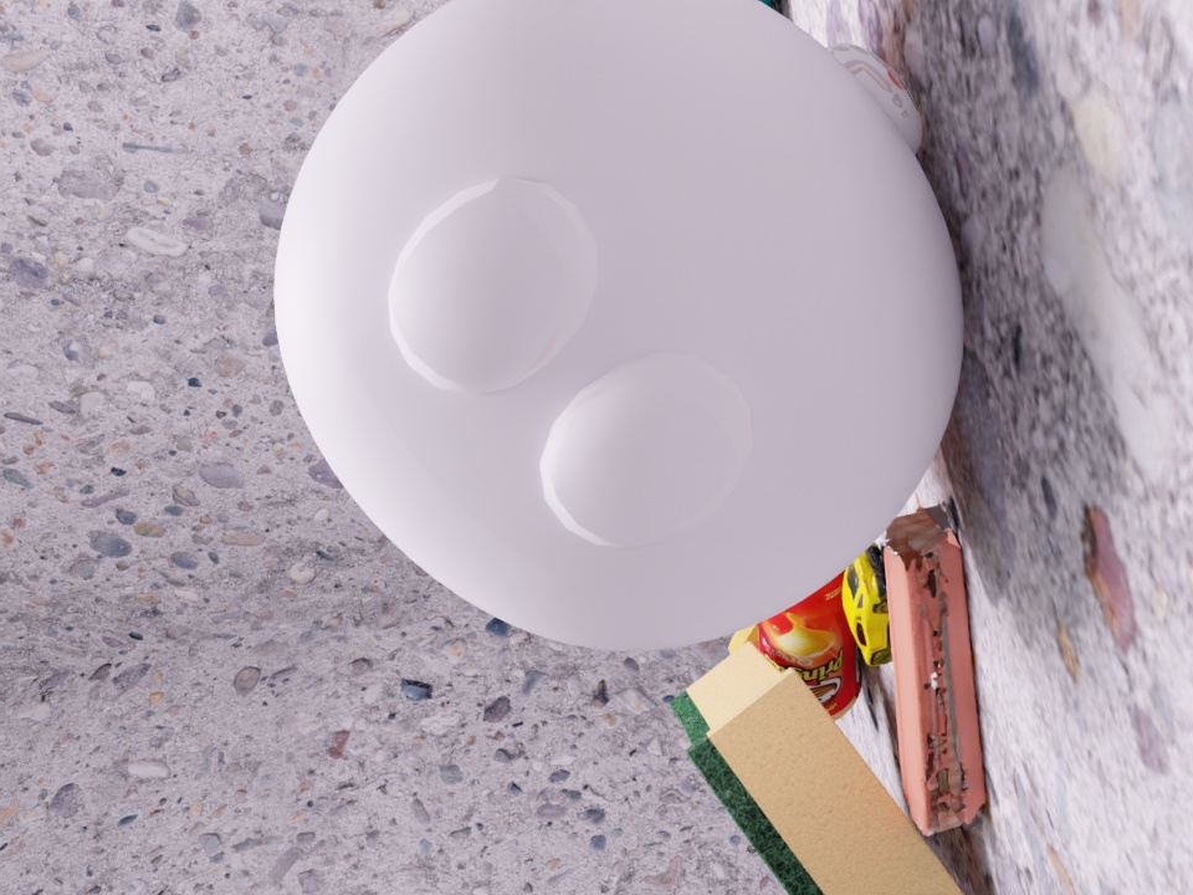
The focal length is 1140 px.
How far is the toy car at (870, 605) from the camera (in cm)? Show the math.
Endpoints: (871, 545), (881, 665)
Actual span ≈ 7.9 cm
Span in the image = √((881 − 871)² + (665 − 545)²) = 120 px
Depth = focal length × actual span ÷ span in the image = 1140 × 7.9 ÷ 120 = 75.0 cm
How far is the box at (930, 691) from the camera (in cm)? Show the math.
Endpoints: (919, 507), (951, 829)
Actual span ≈ 16.5 cm
Span in the image = √((951 − 919)² + (829 − 507)²) = 324 px
Depth = focal length × actual span ÷ span in the image = 1140 × 16.5 ÷ 324 = 58.1 cm
